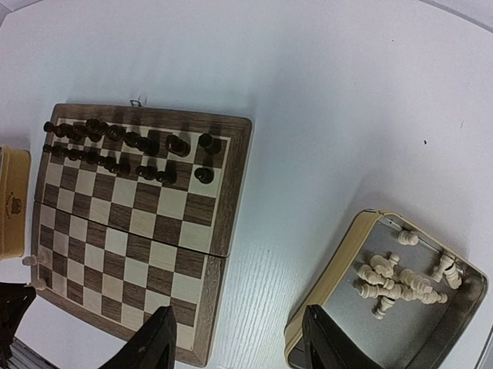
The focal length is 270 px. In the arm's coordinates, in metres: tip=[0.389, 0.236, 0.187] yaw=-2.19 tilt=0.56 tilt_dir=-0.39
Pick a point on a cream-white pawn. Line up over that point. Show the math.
Cream-white pawn: at (406, 237)
Spot straight below the gripper: (264, 247)
Offset right in the picture ≈ 0.156 m
Offset up in the picture ≈ 0.005 m
Picture right, in the arm's axes = (cos(yaw), sin(yaw)) = (cos(-2.19), sin(-2.19)) = (-0.580, -0.814)
Picture up, in the arm's axes = (-sin(yaw), cos(yaw)) = (0.814, -0.580)
Move = offset right × picture right + offset up × picture up = 0.156 × (-0.580, -0.814) + 0.005 × (0.814, -0.580) = (-0.086, -0.130) m
New position = tip + move = (0.389, 0.236) + (-0.086, -0.130) = (0.303, 0.106) m
Length of the move = √((-0.086)² + (-0.130)²) = 0.156 m
Lined up to begin with (within 0.02 m)? 0.156 ≥ 0.02, so no
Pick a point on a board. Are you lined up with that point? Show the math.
Board: at (134, 245)
Spot straight below the gripper: (264, 247)
Offset right in the picture ≈ -0.141 m
Offset up in the picture ≈ 0.001 m
Picture right, in the arm's axes = (cos(yaw), sin(yaw)) = (cos(-2.19), sin(-2.19)) = (-0.580, -0.814)
Picture up, in the arm's axes = (-sin(yaw), cos(yaw)) = (0.814, -0.580)
Move = offset right × picture right + offset up × picture up = -0.141 × (-0.580, -0.814) + 0.001 × (0.814, -0.580) = (0.083, 0.114) m
New position = tip + move = (0.389, 0.236) + (0.083, 0.114) = (0.472, 0.350) m
Length of the move = √(0.083² + 0.114²) = 0.141 m
Lined up (within 0.02 m)? 0.141 ≥ 0.02, so no
